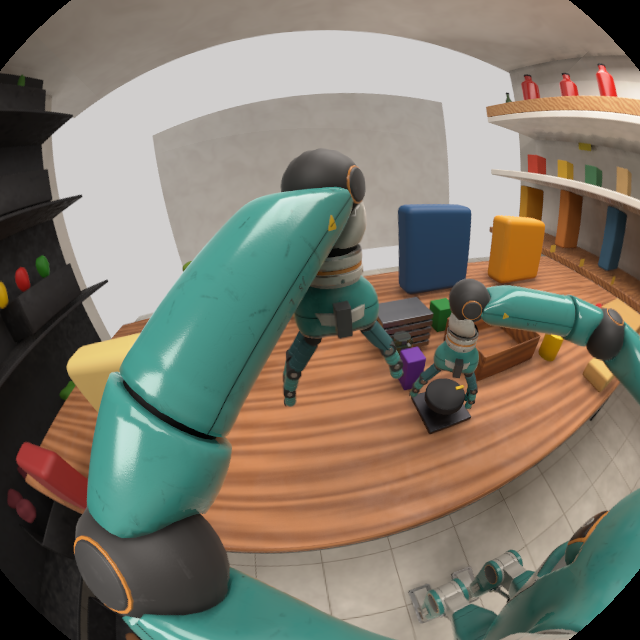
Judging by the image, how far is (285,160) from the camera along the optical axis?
11.281 ft

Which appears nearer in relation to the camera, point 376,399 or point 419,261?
point 376,399

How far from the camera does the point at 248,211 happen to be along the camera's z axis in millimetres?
129

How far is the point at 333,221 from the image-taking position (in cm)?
15.3

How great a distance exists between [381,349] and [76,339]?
1.934 meters

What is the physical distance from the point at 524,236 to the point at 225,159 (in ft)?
13.780

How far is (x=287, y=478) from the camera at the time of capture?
424mm

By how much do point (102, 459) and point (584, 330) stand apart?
1.816ft

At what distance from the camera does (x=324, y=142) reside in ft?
10.978

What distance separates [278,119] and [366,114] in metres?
1.507

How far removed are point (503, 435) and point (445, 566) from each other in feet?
2.859

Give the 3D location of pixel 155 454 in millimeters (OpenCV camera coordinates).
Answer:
(-66, 54, 72)

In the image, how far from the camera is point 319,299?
0.225 meters

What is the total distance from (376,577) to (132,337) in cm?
128.0

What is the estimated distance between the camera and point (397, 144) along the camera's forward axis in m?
3.444

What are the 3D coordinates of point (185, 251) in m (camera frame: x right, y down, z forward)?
(-2.507, -1.277, 3.962)

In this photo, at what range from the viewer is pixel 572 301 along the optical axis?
0.249 meters

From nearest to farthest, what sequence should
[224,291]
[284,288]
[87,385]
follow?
[224,291], [284,288], [87,385]

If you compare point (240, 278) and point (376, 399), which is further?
point (376, 399)

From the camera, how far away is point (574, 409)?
0.371 m

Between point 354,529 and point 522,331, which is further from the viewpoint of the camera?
point 522,331

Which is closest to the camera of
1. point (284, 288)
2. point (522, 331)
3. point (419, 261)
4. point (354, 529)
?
point (284, 288)

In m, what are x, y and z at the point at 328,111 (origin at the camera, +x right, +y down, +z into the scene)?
(0.142, -3.490, 3.046)
